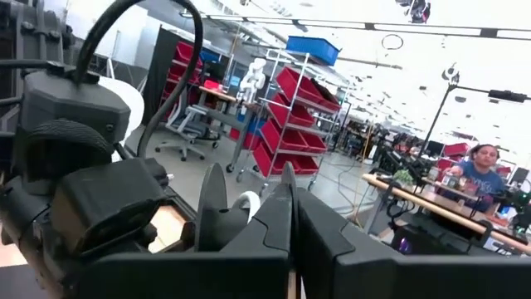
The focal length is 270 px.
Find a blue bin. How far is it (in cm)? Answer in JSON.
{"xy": [316, 46], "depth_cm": 299.4}
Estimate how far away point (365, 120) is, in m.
5.389
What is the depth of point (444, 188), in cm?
217.4
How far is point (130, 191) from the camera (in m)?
0.157
